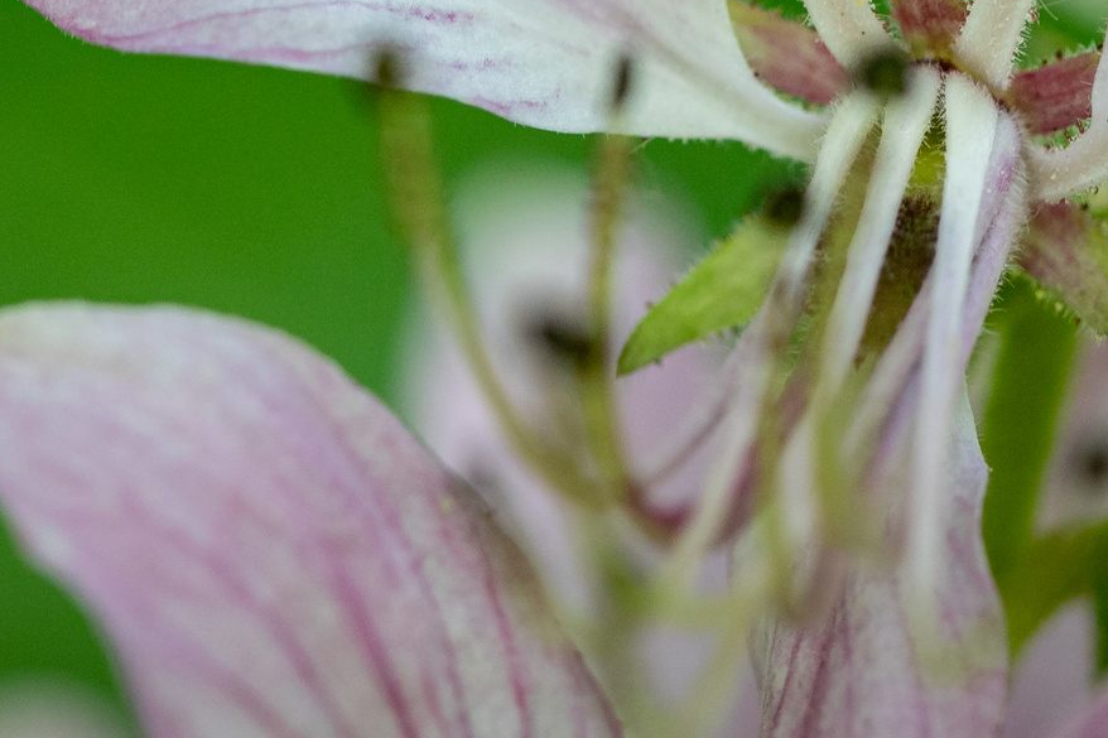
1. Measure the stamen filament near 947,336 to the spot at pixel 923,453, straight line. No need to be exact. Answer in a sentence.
The stamen filament near 947,336 and the spot at pixel 923,453 are 3 millimetres apart.
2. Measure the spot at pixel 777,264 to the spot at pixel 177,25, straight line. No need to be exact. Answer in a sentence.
The spot at pixel 777,264 and the spot at pixel 177,25 are 14 millimetres apart.
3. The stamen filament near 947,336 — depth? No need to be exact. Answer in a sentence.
The distance from the camera to the stamen filament near 947,336 is 77 millimetres.
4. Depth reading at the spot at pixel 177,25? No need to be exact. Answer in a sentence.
The camera sees the spot at pixel 177,25 at a depth of 82 millimetres.
